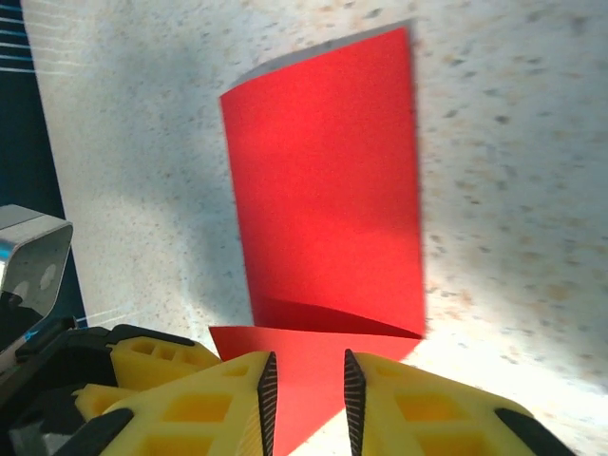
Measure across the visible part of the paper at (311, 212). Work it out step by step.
True span: about 15.6 cm
Edges: (304, 62), (323, 423)
Apparent span = sqrt((323 - 304)^2 + (423 - 62)^2) = 361 px
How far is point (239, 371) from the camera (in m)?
0.078
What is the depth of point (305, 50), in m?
0.139
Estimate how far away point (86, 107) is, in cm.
38.8
